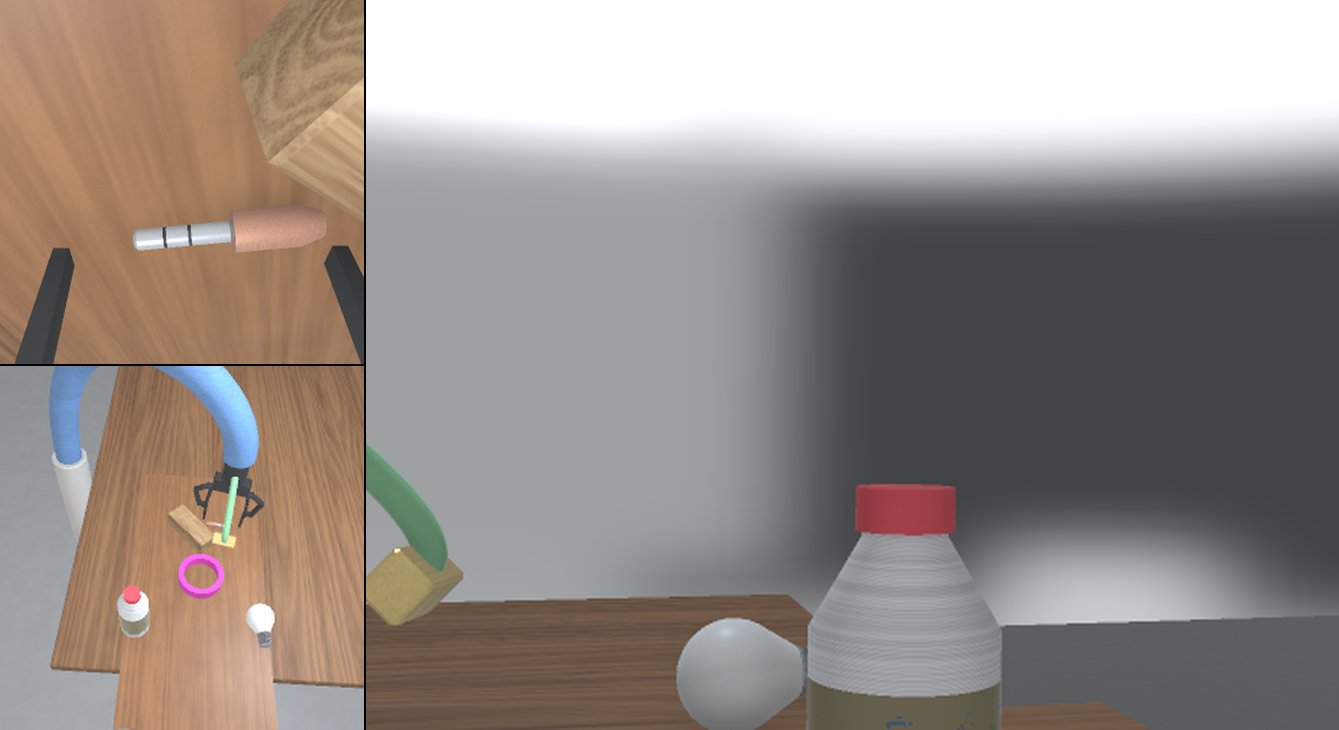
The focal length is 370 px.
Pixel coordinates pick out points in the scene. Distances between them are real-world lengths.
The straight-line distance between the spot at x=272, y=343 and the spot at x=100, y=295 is 3.6 inches.
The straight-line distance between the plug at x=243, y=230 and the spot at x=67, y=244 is 2.3 inches.
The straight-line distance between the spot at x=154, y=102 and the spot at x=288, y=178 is 1.8 inches.
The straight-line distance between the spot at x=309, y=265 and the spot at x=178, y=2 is 4.1 inches.
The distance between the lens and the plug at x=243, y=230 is 4.2 inches.
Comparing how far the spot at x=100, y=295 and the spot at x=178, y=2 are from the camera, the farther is the spot at x=100, y=295.
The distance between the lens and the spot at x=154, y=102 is 3.5 inches.
